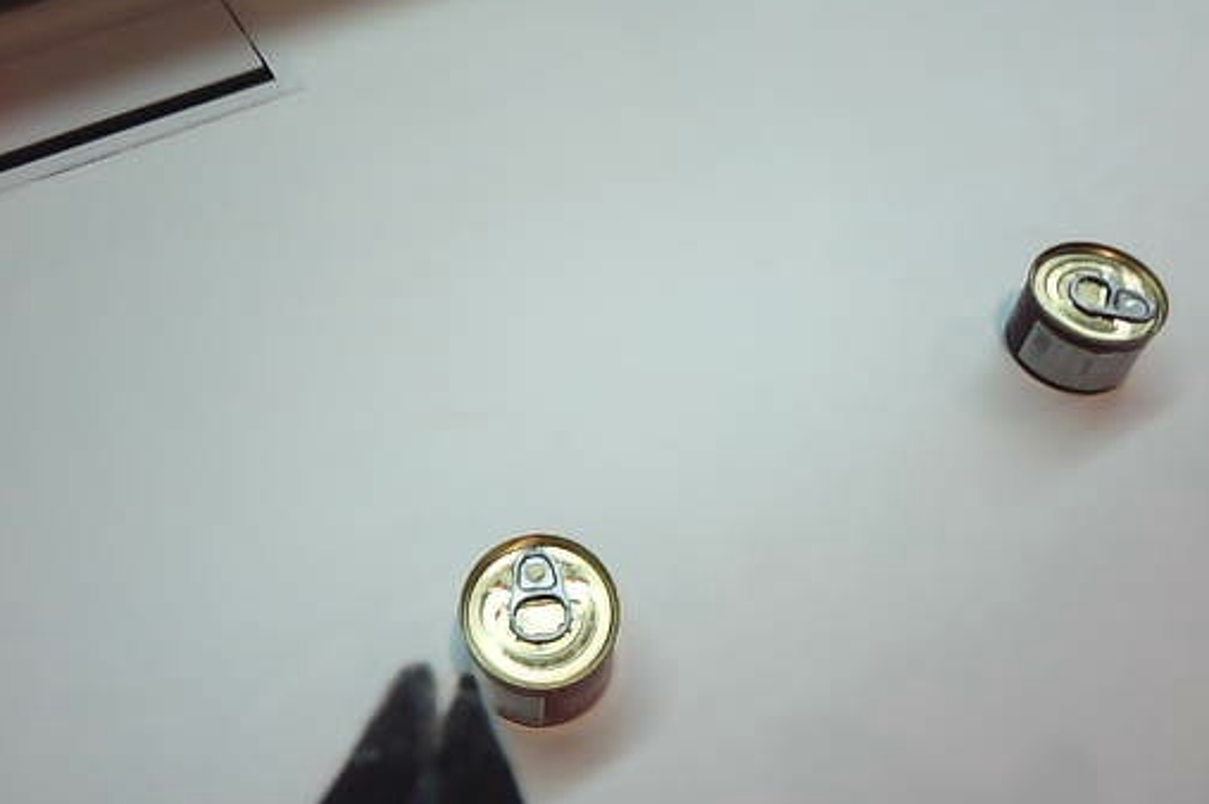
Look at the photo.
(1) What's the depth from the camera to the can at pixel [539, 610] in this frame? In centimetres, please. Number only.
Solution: 36.1
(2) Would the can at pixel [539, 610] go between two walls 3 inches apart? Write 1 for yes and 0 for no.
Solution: 1
